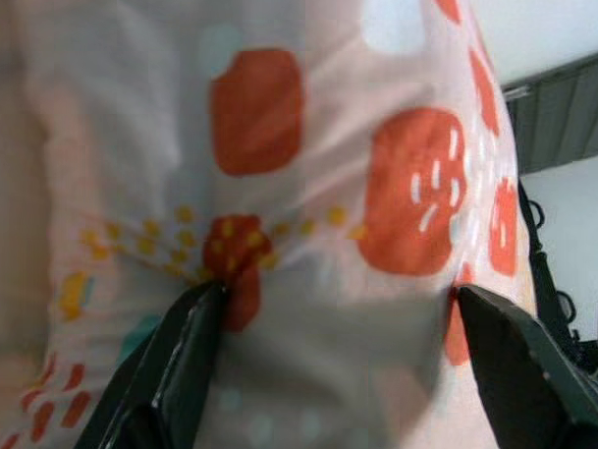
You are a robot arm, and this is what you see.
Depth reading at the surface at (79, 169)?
~9.4 centimetres.
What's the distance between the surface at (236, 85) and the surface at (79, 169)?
~4.1 centimetres.
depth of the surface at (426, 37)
~10.2 centimetres.
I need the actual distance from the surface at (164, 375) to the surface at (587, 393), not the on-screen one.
~7.4 centimetres.
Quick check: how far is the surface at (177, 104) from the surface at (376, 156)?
~4.8 centimetres.
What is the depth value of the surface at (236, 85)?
~9.2 centimetres.
